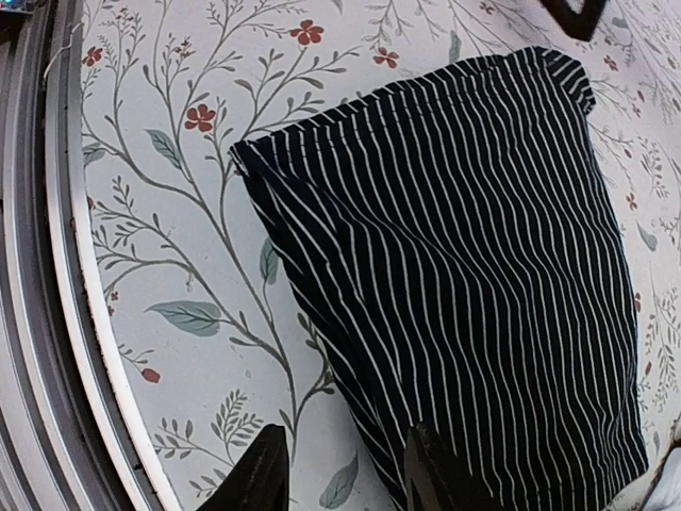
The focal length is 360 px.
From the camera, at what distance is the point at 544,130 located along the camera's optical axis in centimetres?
17.0

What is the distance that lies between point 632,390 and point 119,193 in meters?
0.303

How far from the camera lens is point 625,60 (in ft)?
0.729

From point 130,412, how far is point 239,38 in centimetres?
19.5

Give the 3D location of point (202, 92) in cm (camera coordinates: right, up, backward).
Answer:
(-7.0, 8.1, -16.1)

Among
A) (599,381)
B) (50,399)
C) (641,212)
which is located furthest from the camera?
(641,212)

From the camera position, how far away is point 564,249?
16.3 cm

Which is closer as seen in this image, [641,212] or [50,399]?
[50,399]

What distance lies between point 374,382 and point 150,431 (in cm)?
10.1

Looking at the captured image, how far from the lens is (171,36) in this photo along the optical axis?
6.46 inches

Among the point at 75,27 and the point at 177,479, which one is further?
the point at 75,27

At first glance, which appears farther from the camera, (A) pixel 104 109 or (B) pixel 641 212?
(B) pixel 641 212

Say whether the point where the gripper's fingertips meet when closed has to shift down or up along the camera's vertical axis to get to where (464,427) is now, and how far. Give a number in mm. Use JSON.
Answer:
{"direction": "down", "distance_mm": 26}

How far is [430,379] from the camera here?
14.4cm

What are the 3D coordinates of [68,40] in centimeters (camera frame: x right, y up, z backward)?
(-17.2, 13.3, -15.5)

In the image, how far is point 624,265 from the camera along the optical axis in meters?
0.163

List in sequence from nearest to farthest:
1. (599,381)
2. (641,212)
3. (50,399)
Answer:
(50,399) < (599,381) < (641,212)

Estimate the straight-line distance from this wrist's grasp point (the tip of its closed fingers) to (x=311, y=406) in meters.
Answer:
0.053

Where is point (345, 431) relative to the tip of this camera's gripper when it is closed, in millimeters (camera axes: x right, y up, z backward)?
(0, -24, -49)

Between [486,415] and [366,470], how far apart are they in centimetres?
5.9

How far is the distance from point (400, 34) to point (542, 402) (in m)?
0.214

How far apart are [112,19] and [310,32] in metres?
0.129

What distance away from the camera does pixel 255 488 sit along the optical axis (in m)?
0.065

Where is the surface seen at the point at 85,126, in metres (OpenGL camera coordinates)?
(-0.134, 0.066, -0.149)

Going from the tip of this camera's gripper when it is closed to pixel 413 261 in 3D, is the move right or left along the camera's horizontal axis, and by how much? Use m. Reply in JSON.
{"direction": "right", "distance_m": 0.029}

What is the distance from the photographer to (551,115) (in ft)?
0.558

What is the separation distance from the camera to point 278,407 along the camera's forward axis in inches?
5.55
